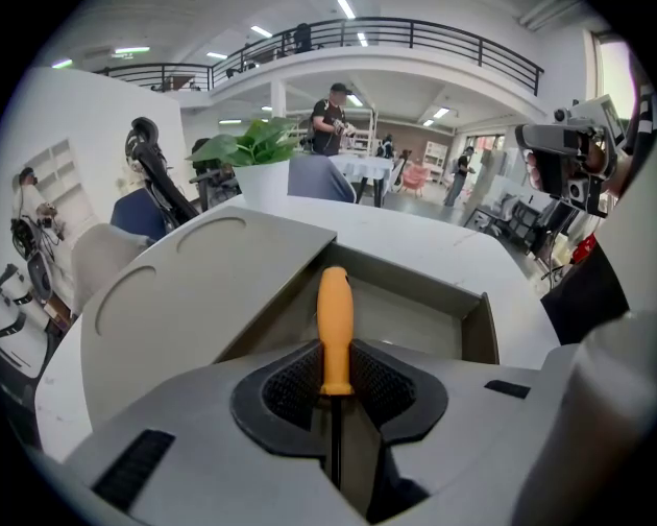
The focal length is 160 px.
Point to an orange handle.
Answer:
[336,323]

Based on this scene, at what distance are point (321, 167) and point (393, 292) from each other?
2.300 feet

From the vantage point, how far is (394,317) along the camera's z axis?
0.424ft

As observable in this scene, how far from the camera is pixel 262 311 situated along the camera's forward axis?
0.087 meters

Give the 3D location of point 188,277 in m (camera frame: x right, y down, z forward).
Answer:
(-0.115, 0.011, 0.105)

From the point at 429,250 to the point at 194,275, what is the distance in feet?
0.953

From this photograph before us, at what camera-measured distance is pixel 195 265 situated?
0.115 meters

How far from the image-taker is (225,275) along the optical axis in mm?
107

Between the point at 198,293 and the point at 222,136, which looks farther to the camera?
the point at 222,136

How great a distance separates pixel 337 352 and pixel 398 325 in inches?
2.49

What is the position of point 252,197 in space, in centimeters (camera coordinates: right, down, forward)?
(-14.5, -12.5, 27.4)

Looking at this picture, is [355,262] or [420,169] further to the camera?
[420,169]

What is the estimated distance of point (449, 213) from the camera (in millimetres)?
2747

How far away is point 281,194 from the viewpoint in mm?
297

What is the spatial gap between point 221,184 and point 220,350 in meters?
3.318

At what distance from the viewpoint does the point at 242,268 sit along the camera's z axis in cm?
11.3

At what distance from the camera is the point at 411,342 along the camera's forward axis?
11.2 cm

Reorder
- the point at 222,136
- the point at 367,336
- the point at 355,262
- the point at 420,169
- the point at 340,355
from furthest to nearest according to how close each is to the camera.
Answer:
the point at 420,169, the point at 222,136, the point at 355,262, the point at 367,336, the point at 340,355
